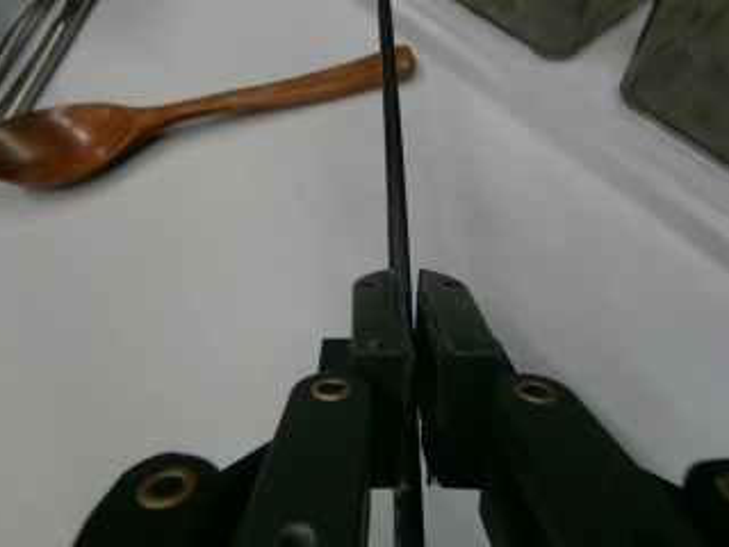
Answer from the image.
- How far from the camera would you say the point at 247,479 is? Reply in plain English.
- Its depth is about 6.4 centimetres.
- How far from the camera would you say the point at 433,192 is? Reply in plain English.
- I'd estimate 17.7 centimetres.
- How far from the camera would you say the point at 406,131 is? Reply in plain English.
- It's 19.2 centimetres away.
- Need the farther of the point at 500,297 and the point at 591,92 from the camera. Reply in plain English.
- It's the point at 591,92.
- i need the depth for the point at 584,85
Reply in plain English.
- That's 18.9 centimetres.
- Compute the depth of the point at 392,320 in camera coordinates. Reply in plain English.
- Approximately 8.3 centimetres.
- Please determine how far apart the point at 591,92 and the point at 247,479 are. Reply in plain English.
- Around 18.5 centimetres.
